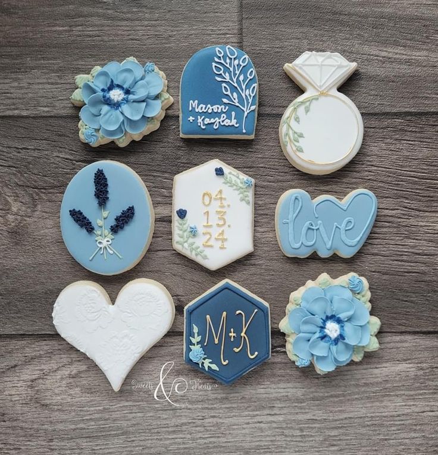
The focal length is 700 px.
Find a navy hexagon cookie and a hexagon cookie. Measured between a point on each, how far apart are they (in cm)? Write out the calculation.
Navy hexagon cookie: pixel (227, 332), depth ≈ 54.5 cm
Hexagon cookie: pixel (212, 214), depth ≈ 54.7 cm
Offset across the image ≈ 9.2 cm
Depth offset = 54.7 - 54.5 = 0.2 cm
Straight-line distance = √(offset across the image² + depth offset²) = √(9.2² + 0.2²) = 9.2 cm
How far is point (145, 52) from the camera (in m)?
0.561
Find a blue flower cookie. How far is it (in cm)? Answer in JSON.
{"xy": [107, 217], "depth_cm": 54.6}
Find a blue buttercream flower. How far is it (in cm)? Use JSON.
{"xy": [329, 326], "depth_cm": 53.5}
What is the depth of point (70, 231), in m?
0.546
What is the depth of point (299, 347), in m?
0.537
